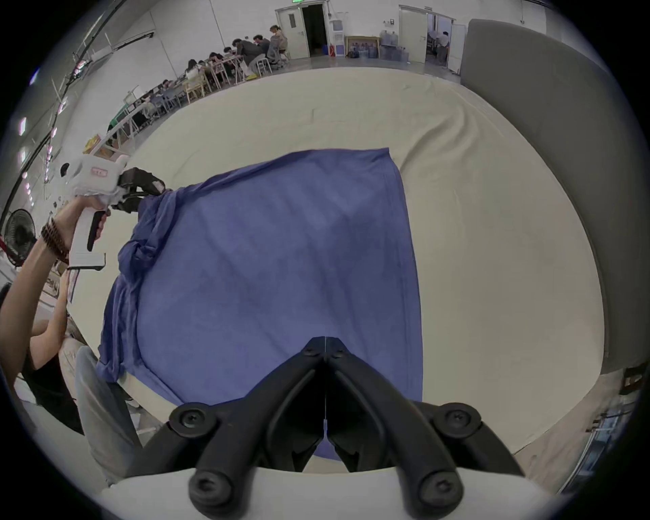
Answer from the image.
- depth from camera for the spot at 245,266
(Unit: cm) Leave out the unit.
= 22.3
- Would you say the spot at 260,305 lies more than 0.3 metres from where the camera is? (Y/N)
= N
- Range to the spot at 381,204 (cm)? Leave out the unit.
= 24.3
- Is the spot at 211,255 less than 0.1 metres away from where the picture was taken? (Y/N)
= N
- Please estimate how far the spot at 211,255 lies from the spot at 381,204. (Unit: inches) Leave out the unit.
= 9.5
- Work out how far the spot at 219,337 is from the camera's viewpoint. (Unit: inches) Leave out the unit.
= 7.6
